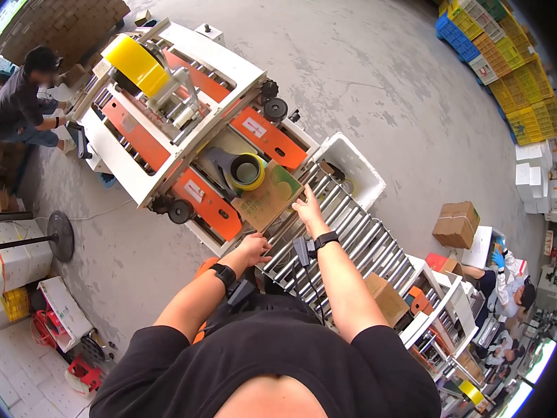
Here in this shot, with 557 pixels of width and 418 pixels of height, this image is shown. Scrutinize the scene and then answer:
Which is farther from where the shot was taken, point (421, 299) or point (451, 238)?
point (451, 238)

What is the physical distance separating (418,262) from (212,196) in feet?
2.84

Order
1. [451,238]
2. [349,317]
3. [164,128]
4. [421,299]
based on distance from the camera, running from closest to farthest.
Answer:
[349,317] < [164,128] < [421,299] < [451,238]

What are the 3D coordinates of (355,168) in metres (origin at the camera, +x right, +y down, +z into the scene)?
(0.426, -0.220, 1.113)

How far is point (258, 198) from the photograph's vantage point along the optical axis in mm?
619

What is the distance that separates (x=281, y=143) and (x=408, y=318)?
0.93 meters

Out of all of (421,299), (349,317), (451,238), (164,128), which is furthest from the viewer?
(451,238)

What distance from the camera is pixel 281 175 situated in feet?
2.04

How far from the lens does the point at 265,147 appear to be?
2.149 feet

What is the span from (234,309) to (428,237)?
149.0cm

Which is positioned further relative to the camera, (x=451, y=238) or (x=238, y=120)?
(x=451, y=238)

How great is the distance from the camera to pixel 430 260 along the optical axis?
124.0cm

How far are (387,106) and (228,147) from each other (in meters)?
1.31

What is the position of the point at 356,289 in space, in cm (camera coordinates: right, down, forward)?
(13.9, 14.0, 33.8)

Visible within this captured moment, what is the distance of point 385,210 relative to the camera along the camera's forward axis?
130.3 centimetres

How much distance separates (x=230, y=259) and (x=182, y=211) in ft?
0.88

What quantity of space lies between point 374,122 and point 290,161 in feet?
3.24

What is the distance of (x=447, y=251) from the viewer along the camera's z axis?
1257 millimetres

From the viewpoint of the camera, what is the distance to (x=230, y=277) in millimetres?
419

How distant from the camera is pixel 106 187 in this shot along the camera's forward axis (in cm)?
120.1

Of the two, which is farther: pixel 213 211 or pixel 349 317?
pixel 213 211

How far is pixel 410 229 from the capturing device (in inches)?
51.39

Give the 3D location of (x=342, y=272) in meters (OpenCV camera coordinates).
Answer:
(0.122, 0.118, 0.378)
